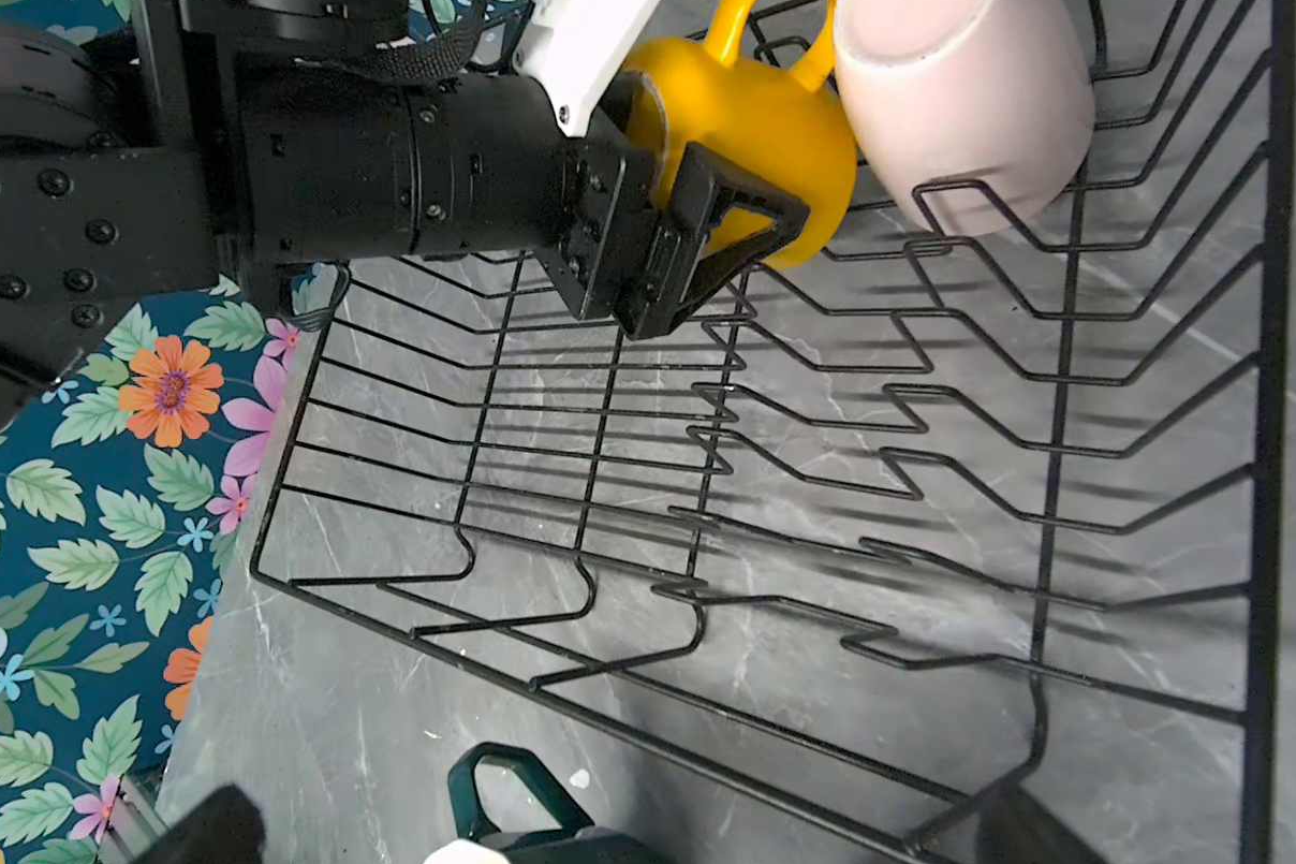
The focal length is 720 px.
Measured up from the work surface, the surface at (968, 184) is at 76 millimeters.
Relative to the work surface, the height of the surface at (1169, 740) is 0 millimeters.
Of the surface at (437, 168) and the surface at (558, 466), the surface at (437, 168) is higher.
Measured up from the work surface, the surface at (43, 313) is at 286 millimeters.
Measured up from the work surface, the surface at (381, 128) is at 231 millimeters.
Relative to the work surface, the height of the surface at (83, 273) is 283 millimeters.
